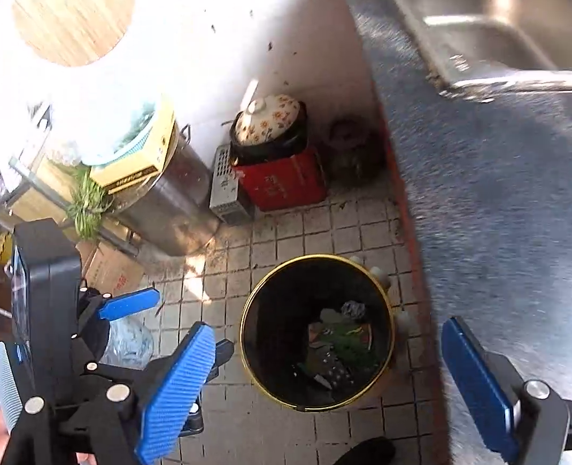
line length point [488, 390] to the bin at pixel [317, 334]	622 mm
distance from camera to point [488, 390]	69 mm
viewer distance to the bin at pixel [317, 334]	667 mm
